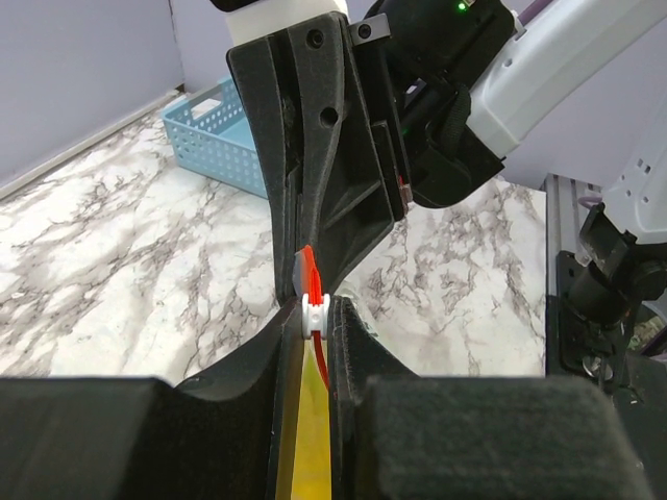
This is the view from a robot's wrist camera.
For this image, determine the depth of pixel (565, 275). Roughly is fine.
54 cm.
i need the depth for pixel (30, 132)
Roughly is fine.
59 cm.
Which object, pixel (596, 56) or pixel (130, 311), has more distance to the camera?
Pixel (130, 311).
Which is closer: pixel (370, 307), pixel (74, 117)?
Pixel (370, 307).
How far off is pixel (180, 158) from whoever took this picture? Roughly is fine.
61 cm.
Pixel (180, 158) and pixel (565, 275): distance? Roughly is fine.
57 cm.
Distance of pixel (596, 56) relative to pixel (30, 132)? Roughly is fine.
70 cm.
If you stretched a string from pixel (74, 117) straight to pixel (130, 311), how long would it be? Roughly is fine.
40 cm.
